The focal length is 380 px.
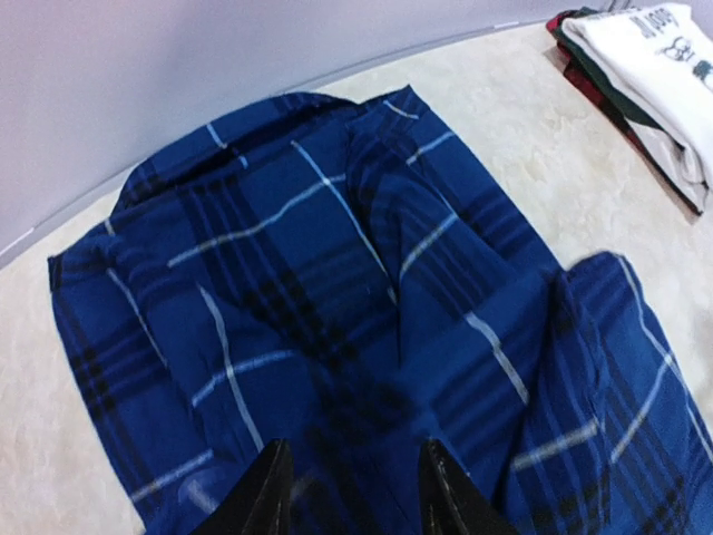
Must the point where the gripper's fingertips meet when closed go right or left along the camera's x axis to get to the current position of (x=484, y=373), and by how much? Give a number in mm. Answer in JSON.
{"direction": "right", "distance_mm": 45}

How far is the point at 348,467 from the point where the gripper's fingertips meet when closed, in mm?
21

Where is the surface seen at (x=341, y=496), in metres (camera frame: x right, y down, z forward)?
(-0.004, 0.074, 0.104)

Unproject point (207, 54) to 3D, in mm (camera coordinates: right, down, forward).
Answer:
(-95, -134, 208)

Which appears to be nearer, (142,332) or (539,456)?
(539,456)

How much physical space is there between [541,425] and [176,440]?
0.156 metres

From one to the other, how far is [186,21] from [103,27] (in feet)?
0.168

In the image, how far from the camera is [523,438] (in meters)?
0.114

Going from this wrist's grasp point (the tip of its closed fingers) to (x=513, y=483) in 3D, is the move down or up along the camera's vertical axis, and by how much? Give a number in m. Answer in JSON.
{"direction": "down", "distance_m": 0.024}

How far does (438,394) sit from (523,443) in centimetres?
3.8

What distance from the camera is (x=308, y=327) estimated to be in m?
0.176

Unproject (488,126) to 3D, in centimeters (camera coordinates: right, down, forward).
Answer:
(9.9, -9.9, 25.5)

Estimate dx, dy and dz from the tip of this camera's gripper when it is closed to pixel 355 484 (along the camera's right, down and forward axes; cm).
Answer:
(0.0, 1.8, 1.4)

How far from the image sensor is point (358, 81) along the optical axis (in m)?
0.268

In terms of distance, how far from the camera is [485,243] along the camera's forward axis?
0.609ft

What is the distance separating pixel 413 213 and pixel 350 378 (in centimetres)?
8.6

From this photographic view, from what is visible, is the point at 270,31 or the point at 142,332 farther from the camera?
the point at 270,31

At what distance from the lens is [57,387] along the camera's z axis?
0.165 m

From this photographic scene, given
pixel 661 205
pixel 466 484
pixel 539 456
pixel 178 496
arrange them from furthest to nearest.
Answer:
pixel 661 205, pixel 178 496, pixel 539 456, pixel 466 484

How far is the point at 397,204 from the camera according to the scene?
19.0 centimetres

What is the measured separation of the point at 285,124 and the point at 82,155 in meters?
0.143

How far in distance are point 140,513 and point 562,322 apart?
202mm

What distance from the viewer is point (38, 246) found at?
199mm

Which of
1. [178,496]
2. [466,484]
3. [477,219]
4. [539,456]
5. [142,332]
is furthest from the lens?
[477,219]

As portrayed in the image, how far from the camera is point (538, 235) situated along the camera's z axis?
204 mm

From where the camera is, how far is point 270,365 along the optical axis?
6.52 inches

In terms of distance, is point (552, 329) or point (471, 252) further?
point (471, 252)
